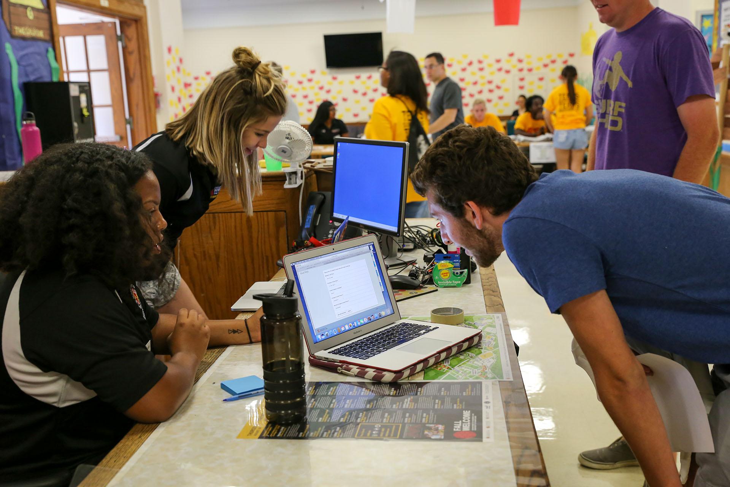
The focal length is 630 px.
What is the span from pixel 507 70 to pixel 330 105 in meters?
3.53

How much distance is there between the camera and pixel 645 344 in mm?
1706

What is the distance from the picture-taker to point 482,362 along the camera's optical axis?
4.63 feet

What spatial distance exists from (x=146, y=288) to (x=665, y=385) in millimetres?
1474

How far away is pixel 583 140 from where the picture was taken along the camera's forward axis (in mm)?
7113

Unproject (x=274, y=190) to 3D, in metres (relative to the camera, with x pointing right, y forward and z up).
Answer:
(-0.41, 2.88, 0.24)

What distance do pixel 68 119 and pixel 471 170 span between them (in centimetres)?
355

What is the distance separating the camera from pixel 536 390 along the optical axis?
275 cm

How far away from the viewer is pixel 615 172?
1.37 metres

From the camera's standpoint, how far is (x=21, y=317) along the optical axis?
1122mm

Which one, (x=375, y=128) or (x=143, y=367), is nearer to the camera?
(x=143, y=367)

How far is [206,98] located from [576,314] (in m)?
1.36

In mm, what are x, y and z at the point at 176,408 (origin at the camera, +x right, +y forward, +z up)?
(-364, 1218, -317)

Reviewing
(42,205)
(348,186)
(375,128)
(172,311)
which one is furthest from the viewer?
(375,128)

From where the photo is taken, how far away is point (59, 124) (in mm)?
4133

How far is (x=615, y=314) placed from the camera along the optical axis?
3.88 ft

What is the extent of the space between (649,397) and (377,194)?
51.5 inches

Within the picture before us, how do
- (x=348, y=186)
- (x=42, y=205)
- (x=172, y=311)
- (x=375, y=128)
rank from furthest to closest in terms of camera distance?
(x=375, y=128)
(x=348, y=186)
(x=172, y=311)
(x=42, y=205)

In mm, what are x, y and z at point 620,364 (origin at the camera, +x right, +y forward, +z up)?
(476, 1176, -225)

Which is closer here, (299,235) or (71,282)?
(71,282)

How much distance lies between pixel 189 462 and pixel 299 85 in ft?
31.2

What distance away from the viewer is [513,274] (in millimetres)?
4672

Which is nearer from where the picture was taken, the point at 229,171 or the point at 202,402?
the point at 202,402
